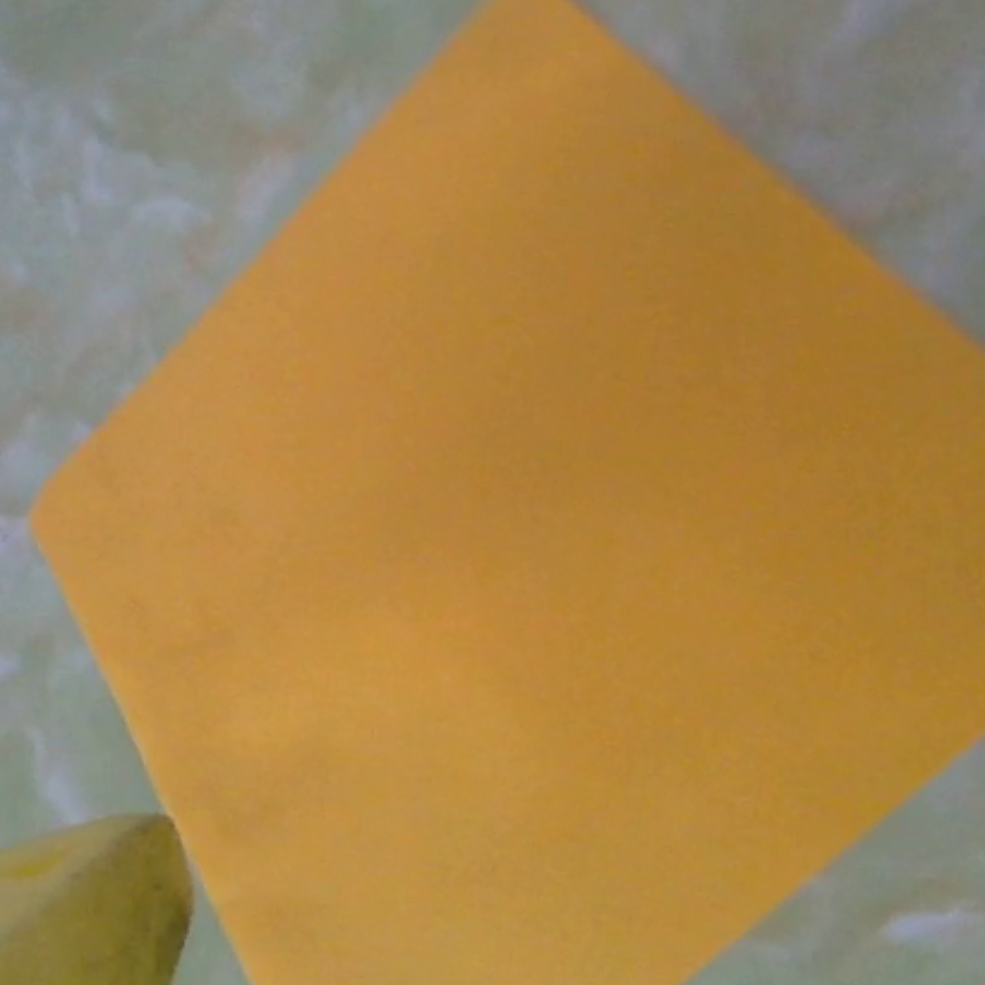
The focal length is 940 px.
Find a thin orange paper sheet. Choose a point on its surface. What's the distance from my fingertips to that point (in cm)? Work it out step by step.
Where the fingertips would meet: at (611, 846), depth ≈ 9.3 cm
Thin orange paper sheet: at (569, 540), depth ≈ 19.2 cm
Ahead = object depth − fingertip depth = 19.2 − 9.3 = 9.9 cm
Right of the fingertips ≈ -0.7 cm
Down from the fingertips ≈ -2.4 cm
Distance = √(ahead² + right² + down²) = √(9.9² + (-0.7)² + (-2.4)²) = 10.2 cm
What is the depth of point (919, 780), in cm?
15.7
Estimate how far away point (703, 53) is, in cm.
20.3
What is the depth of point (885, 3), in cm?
18.8
